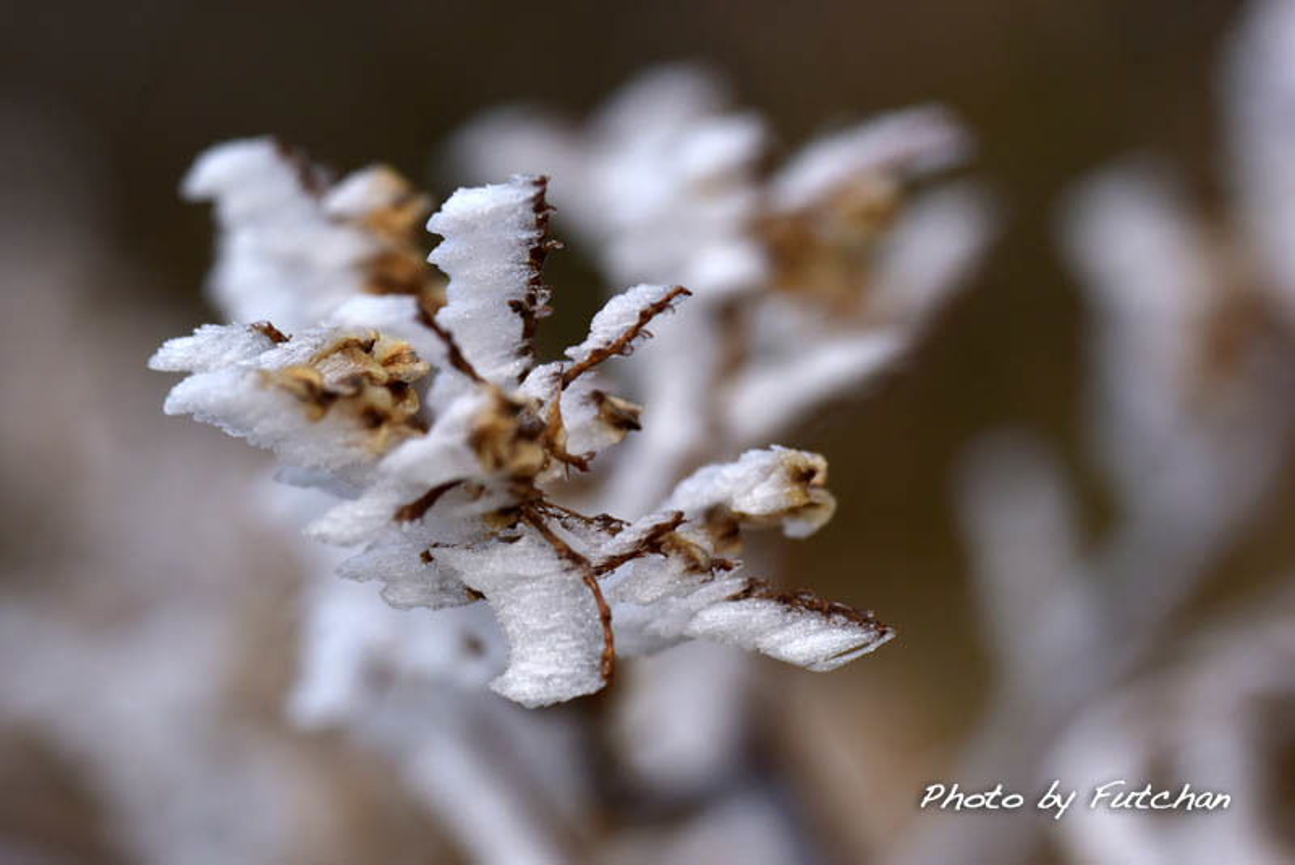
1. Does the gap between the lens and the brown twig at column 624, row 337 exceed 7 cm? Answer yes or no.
Yes
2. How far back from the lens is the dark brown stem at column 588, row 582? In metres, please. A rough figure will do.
0.12 m
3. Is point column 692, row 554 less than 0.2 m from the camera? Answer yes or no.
Yes
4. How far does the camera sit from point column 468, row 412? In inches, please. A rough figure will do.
5 in
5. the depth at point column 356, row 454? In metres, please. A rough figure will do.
0.12 m
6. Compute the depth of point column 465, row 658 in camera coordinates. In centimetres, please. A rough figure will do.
15 cm
